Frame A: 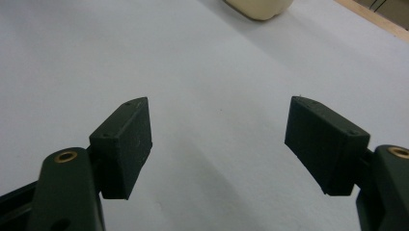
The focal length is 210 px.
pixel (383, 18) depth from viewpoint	38 centimetres
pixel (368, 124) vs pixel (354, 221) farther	pixel (368, 124)
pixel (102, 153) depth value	7 centimetres
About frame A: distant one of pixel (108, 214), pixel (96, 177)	pixel (108, 214)
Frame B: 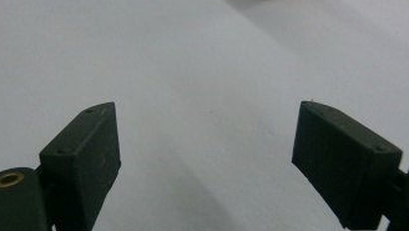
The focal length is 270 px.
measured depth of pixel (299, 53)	23 centimetres
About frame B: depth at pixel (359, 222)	8 centimetres
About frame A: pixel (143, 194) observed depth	13 centimetres
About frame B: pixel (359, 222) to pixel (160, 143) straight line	10 centimetres
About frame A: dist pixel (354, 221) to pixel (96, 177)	17 centimetres
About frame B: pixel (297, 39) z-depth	24 centimetres
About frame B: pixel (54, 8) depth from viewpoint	20 centimetres
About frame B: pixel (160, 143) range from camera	15 centimetres
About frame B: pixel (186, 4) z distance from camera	23 centimetres
